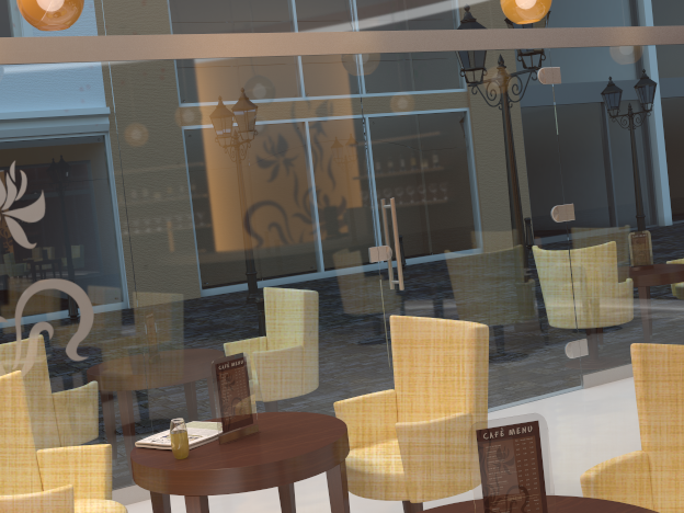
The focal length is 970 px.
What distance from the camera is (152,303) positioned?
18.2 feet

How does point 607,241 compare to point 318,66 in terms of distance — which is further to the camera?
point 607,241

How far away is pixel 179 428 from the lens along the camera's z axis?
3.65m

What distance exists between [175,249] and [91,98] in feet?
3.22

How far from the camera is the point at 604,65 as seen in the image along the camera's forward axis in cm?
733

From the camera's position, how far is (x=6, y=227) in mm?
5146

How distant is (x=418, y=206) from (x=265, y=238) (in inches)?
45.0

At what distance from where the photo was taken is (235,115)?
19.1 feet

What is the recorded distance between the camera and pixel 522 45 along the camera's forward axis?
6920mm

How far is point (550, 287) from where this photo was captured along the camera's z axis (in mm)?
7061

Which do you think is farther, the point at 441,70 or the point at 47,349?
the point at 441,70

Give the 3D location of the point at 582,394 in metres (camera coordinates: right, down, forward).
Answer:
(1.72, 0.99, 7.06)

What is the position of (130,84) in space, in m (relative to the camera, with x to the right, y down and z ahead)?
(-1.20, -0.98, 5.49)

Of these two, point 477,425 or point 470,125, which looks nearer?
point 477,425

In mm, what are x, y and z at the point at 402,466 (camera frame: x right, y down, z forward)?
(242, 839, 3916)

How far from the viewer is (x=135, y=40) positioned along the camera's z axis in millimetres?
5494

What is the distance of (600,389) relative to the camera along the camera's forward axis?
7.14 metres

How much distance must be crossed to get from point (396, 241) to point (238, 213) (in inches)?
43.6

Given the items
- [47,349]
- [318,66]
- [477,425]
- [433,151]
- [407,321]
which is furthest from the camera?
[433,151]

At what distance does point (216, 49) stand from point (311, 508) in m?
2.69

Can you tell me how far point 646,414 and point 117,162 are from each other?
3362 millimetres

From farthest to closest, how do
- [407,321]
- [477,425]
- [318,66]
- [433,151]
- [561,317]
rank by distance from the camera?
[561,317] > [433,151] > [318,66] > [407,321] > [477,425]

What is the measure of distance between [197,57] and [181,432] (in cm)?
275
